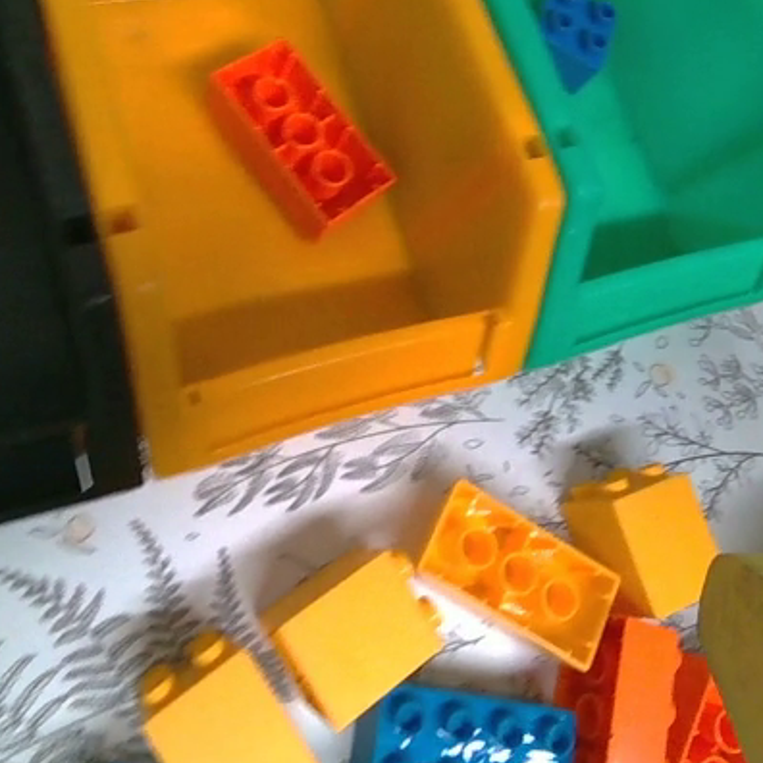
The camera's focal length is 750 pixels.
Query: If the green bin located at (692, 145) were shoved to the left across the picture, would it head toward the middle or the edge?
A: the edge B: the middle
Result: B: the middle
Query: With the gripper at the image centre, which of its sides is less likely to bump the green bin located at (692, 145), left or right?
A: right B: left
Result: B: left
